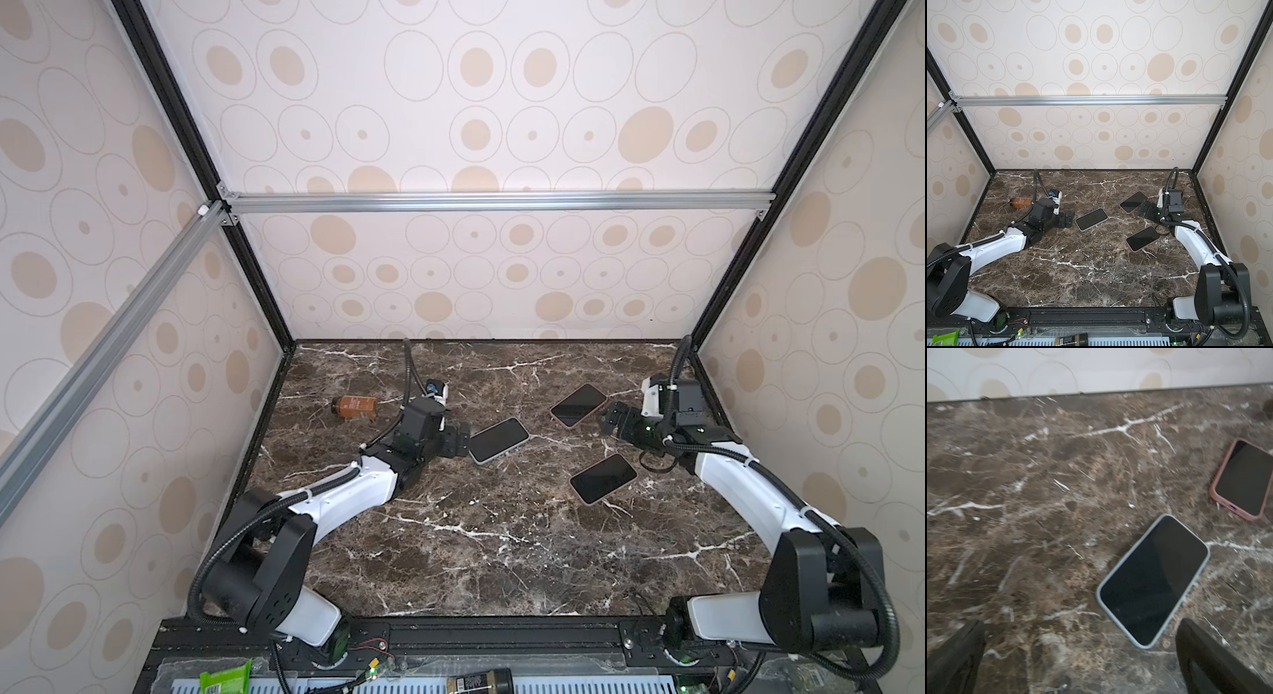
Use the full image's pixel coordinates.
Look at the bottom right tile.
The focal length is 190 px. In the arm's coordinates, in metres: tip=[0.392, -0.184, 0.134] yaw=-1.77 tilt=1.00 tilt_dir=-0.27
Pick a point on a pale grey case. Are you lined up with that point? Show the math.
Pale grey case: at (1154, 580)
Where the gripper would land if lowered straight down: (1063, 639)
Gap right in the image ≈ 0.103 m
Gap up in the image ≈ 0.054 m
Image right, in the arm's axes = (cos(yaw), sin(yaw)) = (cos(-1.77), sin(-1.77)) = (-0.198, -0.980)
Image up, in the arm's axes = (-sin(yaw), cos(yaw)) = (0.980, -0.198)
Move = gap right × image right + gap up × image up = 0.103 × (-0.198, -0.980) + 0.054 × (0.980, -0.198) = (0.033, -0.112) m
New position = tip + move = (0.392, -0.184) + (0.033, -0.112) = (0.425, -0.296) m
Distance to move = √(0.033² + (-0.112)²) = 0.117 m
Lined up (within 0.02 m)? 0.117 ≥ 0.02, so no
